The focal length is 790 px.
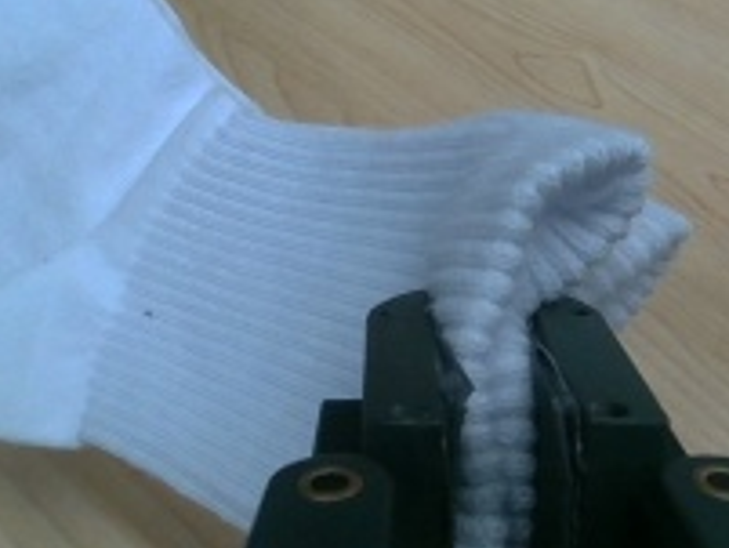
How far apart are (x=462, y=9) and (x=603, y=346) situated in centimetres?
19.3

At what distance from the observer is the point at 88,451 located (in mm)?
193

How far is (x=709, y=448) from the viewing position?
0.592 feet

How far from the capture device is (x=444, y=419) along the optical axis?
7.6 centimetres

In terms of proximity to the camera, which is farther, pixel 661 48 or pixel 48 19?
pixel 661 48

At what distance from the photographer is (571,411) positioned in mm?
77

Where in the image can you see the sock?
[241, 259]

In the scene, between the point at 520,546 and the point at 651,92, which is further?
the point at 651,92

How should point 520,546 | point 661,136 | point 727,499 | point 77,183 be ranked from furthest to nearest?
point 661,136, point 77,183, point 520,546, point 727,499

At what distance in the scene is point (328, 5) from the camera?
0.261 meters

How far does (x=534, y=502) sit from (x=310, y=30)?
203mm

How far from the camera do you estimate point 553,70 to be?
0.241 meters

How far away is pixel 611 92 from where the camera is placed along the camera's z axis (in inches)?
9.25

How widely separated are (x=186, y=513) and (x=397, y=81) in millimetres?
139

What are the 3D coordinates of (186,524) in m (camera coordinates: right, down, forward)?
(-0.041, 0.058, 0.182)

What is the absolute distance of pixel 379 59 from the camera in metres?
0.248

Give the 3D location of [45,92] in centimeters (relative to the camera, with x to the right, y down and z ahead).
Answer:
(-7.7, -4.4, 19.8)
